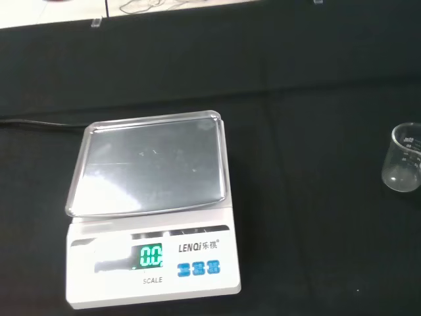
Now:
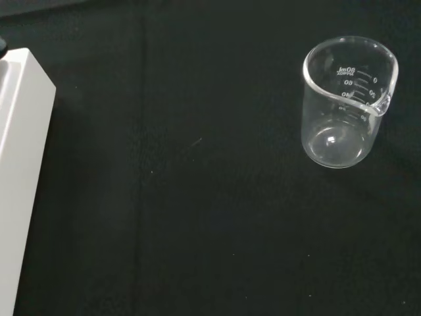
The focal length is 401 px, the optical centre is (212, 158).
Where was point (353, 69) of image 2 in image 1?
[412, 138]
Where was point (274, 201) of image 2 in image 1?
[370, 208]
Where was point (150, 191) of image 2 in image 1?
[297, 201]
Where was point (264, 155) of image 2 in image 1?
[359, 184]
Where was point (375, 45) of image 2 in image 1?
out of view
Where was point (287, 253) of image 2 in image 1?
[383, 234]
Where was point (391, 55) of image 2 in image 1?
out of view
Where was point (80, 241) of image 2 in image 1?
[262, 226]
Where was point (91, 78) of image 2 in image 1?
[242, 139]
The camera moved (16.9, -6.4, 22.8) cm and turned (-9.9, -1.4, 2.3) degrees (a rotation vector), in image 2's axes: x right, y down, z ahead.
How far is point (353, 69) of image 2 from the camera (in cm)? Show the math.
Match in image 1: (412, 138)
Lens distortion: small
With the camera's turn undone = (412, 138) rotated by (9.9, 1.4, -2.3) degrees = (427, 58)
Parallax in x = 427 - 353 = 74 px
Pixels from centre = 427 - 212 = 215 px
Depth = (focal length * move right - pixels from centre * move ahead) / parallax = (401 * 16.9 - 215 * 22.8) / 74 = (6776.9 - 4902) / 74 = 1874.9 / 74 = 25.3 cm
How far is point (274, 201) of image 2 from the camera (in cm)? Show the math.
Match in image 1: (370, 208)
Lens distortion: small
With the camera's turn undone = (370, 208) rotated by (9.9, 1.4, -2.3) degrees = (381, 132)
Parallax in x = 381 - 274 = 107 px
Pixels from centre = 381 - 212 = 169 px
Depth = (focal length * move right - pixels from centre * move ahead) / parallax = (401 * 16.9 - 169 * 22.8) / 107 = (6776.9 - 3853.2) / 107 = 2923.7 / 107 = 27.3 cm
